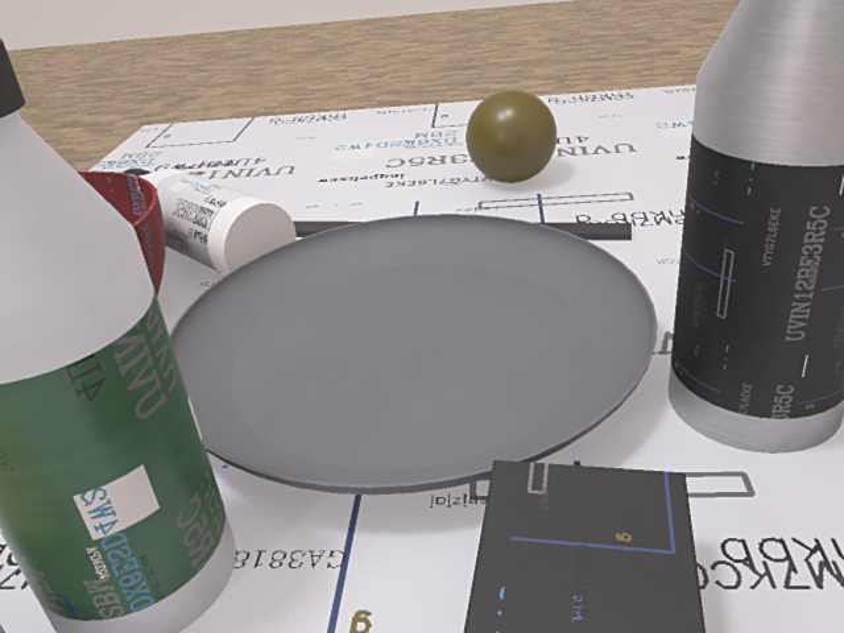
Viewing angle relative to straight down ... 59 deg
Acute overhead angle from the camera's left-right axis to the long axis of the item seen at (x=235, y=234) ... 44 deg
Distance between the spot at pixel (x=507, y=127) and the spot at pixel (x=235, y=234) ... 17 cm
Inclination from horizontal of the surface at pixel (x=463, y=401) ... 0 deg
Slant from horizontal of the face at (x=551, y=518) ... 0 deg
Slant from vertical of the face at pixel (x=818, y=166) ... 2 deg
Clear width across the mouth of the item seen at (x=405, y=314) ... 20 cm
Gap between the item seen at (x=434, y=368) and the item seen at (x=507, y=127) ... 7 cm
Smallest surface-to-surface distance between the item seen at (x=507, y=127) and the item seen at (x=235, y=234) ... 13 cm
